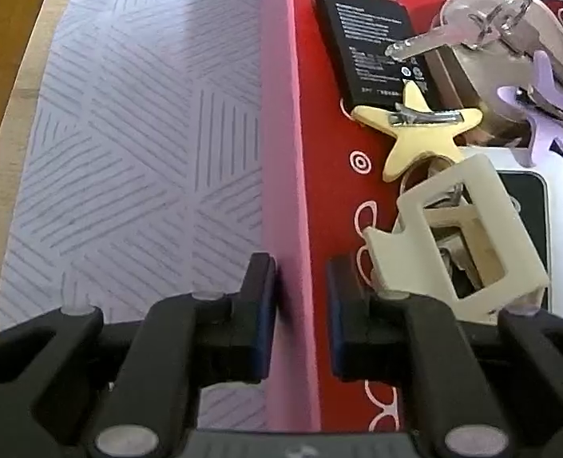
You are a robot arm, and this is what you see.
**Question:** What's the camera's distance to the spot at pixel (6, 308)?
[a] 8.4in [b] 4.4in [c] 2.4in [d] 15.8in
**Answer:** [a]

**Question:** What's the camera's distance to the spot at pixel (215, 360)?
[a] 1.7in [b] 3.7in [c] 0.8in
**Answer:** [b]

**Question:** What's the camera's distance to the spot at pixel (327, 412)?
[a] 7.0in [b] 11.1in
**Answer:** [a]

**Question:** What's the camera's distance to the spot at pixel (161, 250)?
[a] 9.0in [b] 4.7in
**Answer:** [a]

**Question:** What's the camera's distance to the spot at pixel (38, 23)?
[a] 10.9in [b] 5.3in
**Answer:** [a]

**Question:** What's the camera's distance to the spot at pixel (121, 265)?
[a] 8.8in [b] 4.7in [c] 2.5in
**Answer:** [a]

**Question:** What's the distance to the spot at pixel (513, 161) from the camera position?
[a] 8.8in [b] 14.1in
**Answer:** [a]

